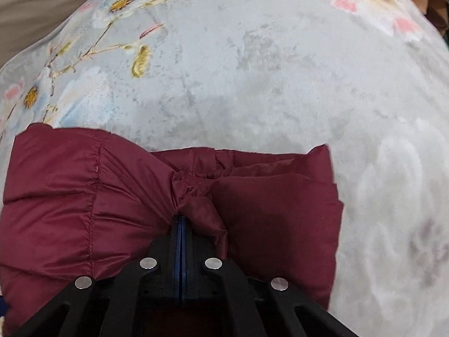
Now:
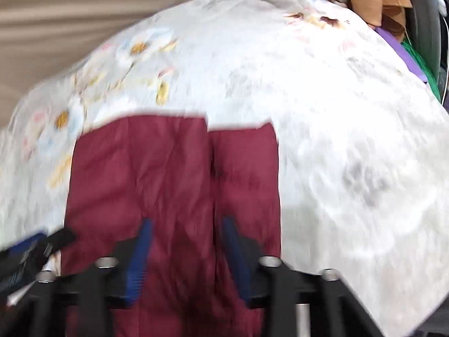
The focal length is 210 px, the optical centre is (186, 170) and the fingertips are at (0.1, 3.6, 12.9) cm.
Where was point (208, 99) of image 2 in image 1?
[208, 70]
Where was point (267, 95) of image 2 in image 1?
[306, 73]
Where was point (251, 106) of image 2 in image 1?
[280, 88]
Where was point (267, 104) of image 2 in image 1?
[307, 88]
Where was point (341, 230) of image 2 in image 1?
[387, 321]
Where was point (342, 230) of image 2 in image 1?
[388, 321]
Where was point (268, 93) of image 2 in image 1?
[308, 71]
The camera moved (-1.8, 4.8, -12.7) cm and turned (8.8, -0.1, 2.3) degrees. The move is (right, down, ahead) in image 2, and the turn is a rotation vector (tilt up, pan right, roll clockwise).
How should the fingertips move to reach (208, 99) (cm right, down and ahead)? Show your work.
Same point in image 1: (208, 70)
Lens distortion: small
With the camera's turn undone = (208, 70) rotated by (-8.8, 0.1, -2.3) degrees = (204, 106)
Shift in y = 106 - 99 = 7 px, too small to triangulate
Estimated depth ≈ 33.6 cm
Right of the camera ≈ 3.7 cm
Down from the camera ≈ -11.9 cm
From the fingertips = (right, down, depth) - fingertips = (3.7, -11.9, 33.6) - (0.1, 3.6, 12.9) = (3.6, -15.5, 20.7) cm
Between the fingers? no
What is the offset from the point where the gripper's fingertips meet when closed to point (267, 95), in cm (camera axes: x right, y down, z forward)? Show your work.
Same point in image 1: (306, 73)
Lens distortion: too large to triangulate
Estimated depth ≈ 29.1 cm
Right of the camera ≈ 12.4 cm
Down from the camera ≈ -11.5 cm
From the fingertips = (right, down, depth) - fingertips = (12.4, -11.5, 29.1) - (0.1, 3.6, 12.9) = (12.3, -15.1, 16.2) cm
Between the fingers? no
